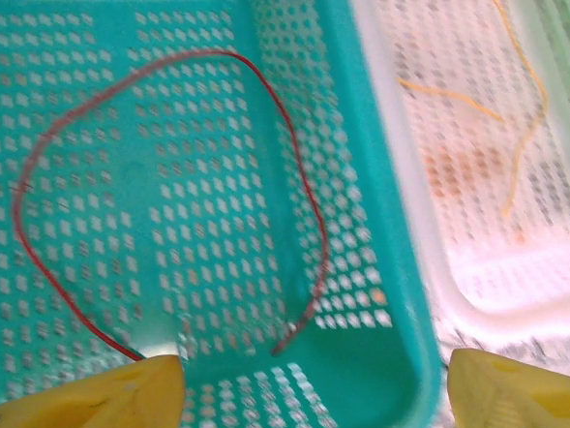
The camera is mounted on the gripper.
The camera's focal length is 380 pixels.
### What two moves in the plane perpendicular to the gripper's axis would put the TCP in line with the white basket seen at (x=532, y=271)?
right 182 mm, down 92 mm

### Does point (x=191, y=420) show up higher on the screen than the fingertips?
no

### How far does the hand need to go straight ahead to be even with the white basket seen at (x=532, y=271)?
196 mm

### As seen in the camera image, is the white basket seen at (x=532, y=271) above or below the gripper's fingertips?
above

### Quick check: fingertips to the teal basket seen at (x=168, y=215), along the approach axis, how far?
163 mm

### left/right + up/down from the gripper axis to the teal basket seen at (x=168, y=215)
left 97 mm, down 28 mm

